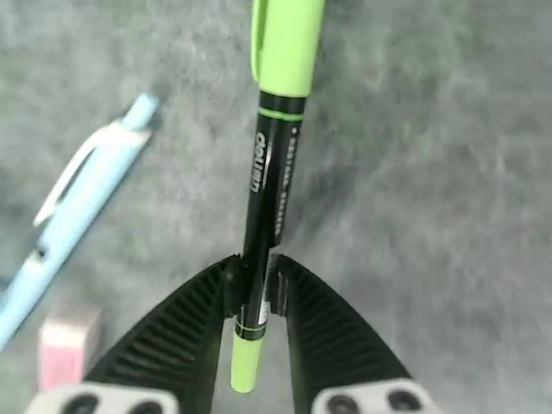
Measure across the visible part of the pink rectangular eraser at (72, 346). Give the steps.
True size ≈ 2.4 cm
Edge pixels: (39, 344), (96, 349)
Apparent size = sqrt((96 - 39)^2 + (349 - 344)^2) = 57 px
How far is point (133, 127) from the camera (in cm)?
11.1
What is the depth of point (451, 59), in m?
0.10
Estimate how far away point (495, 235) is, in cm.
12.7
